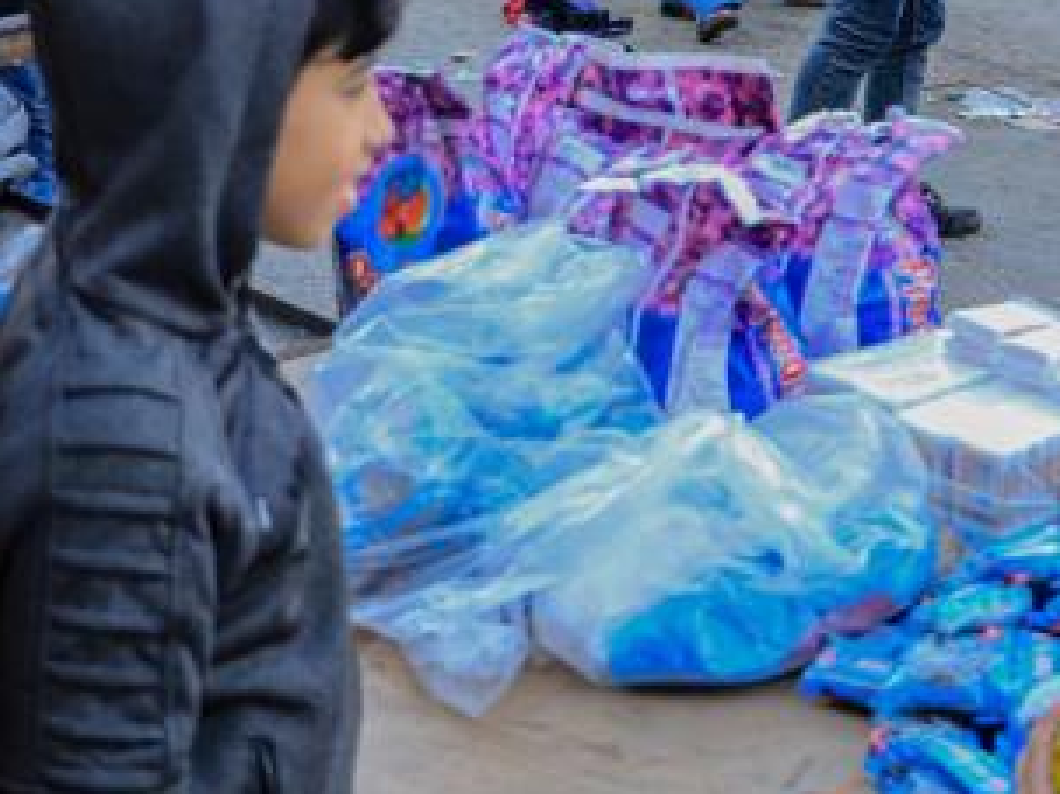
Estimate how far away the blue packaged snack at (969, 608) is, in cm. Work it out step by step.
Opposite edges: (905, 617), (1034, 598)
True size ≈ 14.1 cm
Size in pixels = √((1034 − 905)² + (617 − 598)²) = 130 px
Focal length ≈ 2450 px
Depth = focal length × true size / size in pixels = 2450 × 14.1 / 130 = 265.7 cm
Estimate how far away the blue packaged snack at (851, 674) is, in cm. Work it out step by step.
Opposite edges: (798, 689), (918, 639)
True size ≈ 13.6 cm
Size in pixels = √((918 − 798)² + (689 − 639)²) = 130 px
Depth = focal length × true size / size in pixels = 2450 × 13.6 / 130 = 256.3 cm
